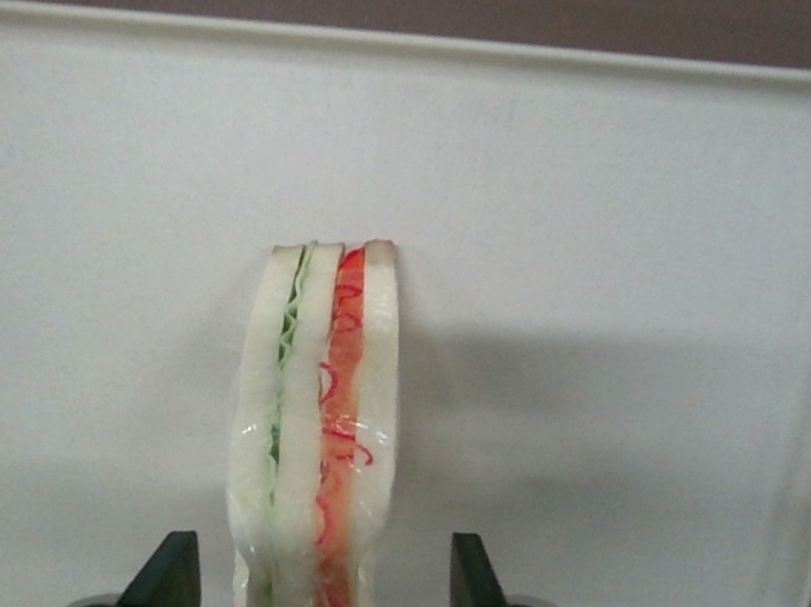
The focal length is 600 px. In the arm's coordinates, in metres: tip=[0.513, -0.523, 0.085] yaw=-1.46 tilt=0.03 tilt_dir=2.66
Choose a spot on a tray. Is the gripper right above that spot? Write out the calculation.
Tray: at (621, 232)
Spot straight below the gripper: (328, 553)
Error right in the image ≈ 0.106 m
Error up in the image ≈ 0.088 m
Image right, in the arm's axes = (cos(yaw), sin(yaw)) = (cos(-1.46), sin(-1.46)) = (0.111, -0.994)
Image up, in the arm's axes = (-sin(yaw), cos(yaw)) = (0.994, 0.111)
Move = error right · image right + error up · image up = 0.106 · (0.111, -0.994) + 0.088 · (0.994, 0.111) = (0.099, -0.096) m
New position = tip + move = (0.513, -0.523) + (0.099, -0.096) = (0.612, -0.619) m
Distance to move = √(0.099² + (-0.096)²) = 0.138 m
Lined up (within 0.02 m)? 0.138 ≥ 0.02, so no
